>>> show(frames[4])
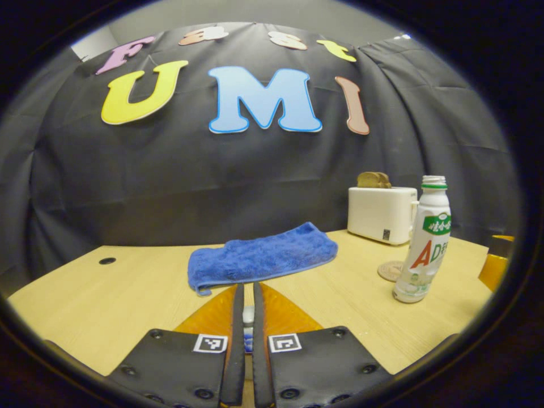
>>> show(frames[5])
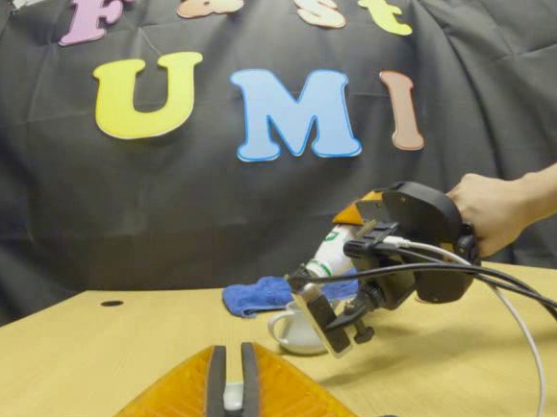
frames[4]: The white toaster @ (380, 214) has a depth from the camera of 447 mm.
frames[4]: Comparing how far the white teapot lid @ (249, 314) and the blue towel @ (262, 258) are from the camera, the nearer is the white teapot lid.
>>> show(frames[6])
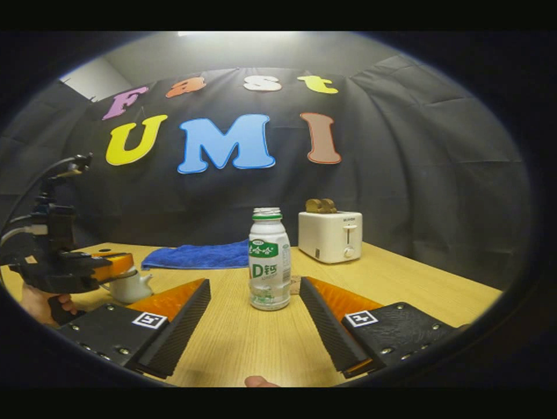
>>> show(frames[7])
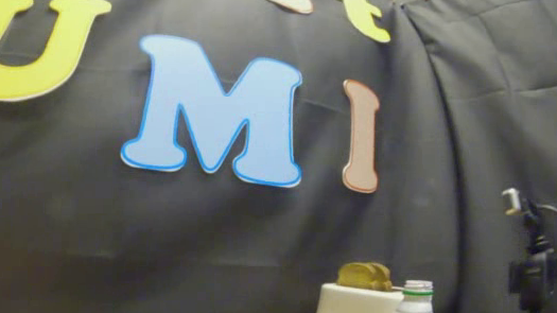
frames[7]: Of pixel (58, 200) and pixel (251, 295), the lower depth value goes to pixel (58, 200).
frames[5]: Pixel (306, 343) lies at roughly 369 mm from the camera.
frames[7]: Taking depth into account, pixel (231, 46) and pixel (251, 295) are 596 mm apart.
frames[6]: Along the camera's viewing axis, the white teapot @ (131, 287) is 169 mm out.
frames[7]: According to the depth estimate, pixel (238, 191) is 640 mm from the camera.
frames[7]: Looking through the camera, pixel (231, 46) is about 732 mm away.
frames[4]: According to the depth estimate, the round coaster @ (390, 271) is 291 mm from the camera.
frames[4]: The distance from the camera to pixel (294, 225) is 578 mm.
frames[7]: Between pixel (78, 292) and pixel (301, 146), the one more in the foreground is pixel (78, 292).
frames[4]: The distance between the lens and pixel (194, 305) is 235 mm.
